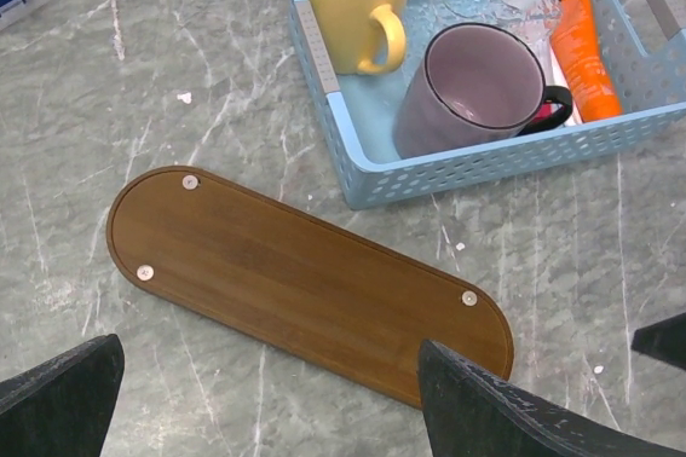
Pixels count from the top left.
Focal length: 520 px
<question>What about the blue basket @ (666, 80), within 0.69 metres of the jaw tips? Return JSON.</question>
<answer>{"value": true}</answer>
